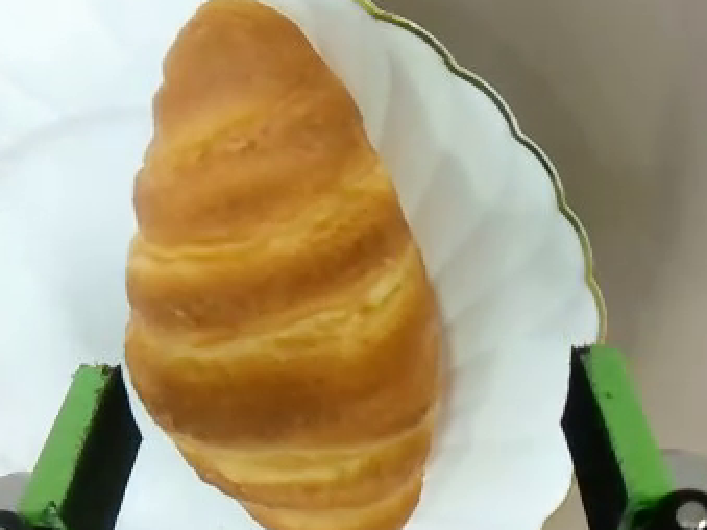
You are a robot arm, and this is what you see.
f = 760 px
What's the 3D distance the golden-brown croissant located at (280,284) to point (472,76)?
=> Roughly 0.059m
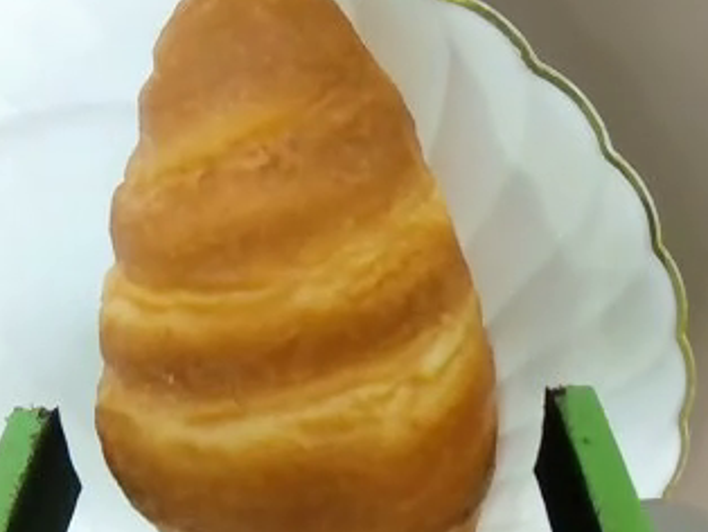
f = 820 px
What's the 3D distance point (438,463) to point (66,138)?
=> Roughly 0.088m
